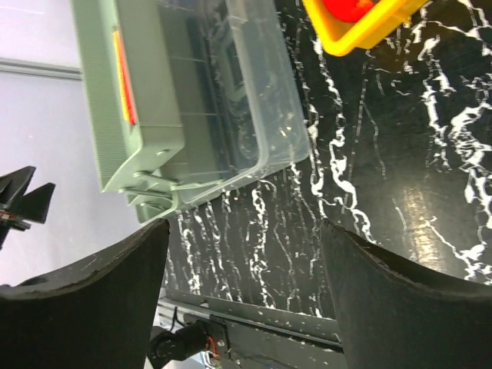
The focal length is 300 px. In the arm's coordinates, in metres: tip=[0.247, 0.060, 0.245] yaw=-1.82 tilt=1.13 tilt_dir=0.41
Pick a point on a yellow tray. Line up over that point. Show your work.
Yellow tray: at (340, 36)
Spot straight below the gripper: (435, 195)
Offset right in the image: about -0.069 m
Offset up in the image: about 0.159 m
Image right, in the arm's axes = (cos(yaw), sin(yaw)) = (cos(-1.82), sin(-1.82)) = (-0.247, -0.969)
Image up, in the arm's axes = (-sin(yaw), cos(yaw)) = (0.969, -0.247)
Move = offset right * image right + offset up * image up = -0.069 * (-0.247, -0.969) + 0.159 * (0.969, -0.247) = (0.171, 0.028) m
Goal = tip + move = (0.247, 0.060) + (0.171, 0.028) = (0.418, 0.088) m
Distance to move = sqrt(0.171^2 + 0.028^2) = 0.173 m
Lined up before moving (within 0.02 m)? 0.173 >= 0.02, so no
